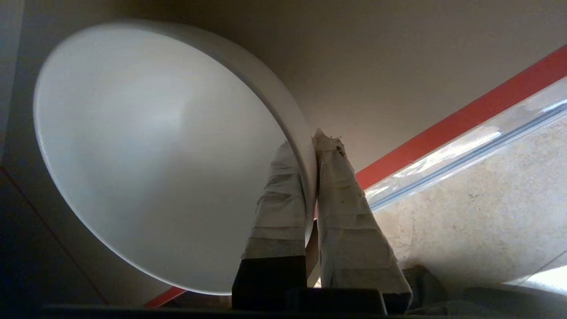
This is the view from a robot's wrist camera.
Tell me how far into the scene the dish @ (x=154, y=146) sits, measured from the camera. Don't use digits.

sixteen centimetres

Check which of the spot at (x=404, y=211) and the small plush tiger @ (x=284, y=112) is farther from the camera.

no small plush tiger in view

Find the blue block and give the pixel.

blue block not visible

